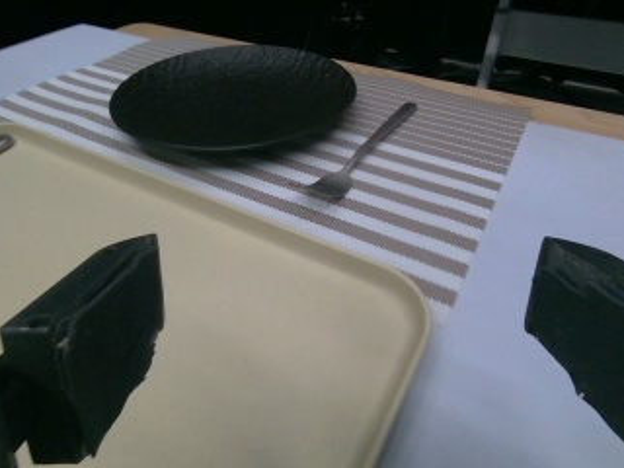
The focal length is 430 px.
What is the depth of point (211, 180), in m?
0.303
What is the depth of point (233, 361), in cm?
19.4
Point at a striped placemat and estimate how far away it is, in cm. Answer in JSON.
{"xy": [410, 219], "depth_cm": 26.9}
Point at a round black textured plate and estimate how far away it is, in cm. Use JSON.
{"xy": [231, 98], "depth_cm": 38.5}
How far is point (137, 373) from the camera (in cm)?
7.8
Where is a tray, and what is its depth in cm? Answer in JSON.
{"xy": [295, 336], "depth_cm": 20.3}
